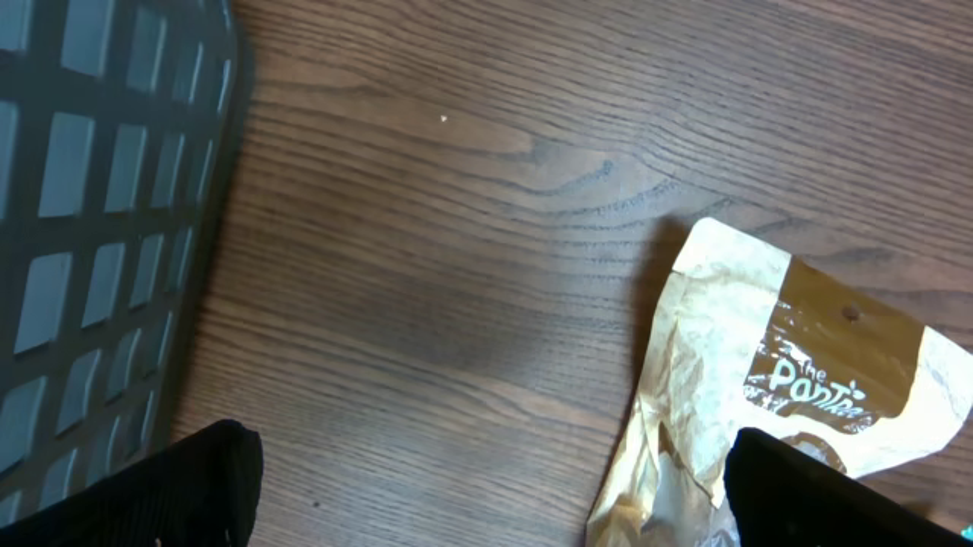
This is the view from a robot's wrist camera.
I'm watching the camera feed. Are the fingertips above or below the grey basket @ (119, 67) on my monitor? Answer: below
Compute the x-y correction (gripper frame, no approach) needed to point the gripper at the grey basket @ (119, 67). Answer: left: 9.8 cm, then up: 6.4 cm
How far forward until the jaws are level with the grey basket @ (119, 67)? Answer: around 7.1 cm
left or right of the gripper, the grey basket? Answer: left
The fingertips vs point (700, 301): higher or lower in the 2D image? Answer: lower
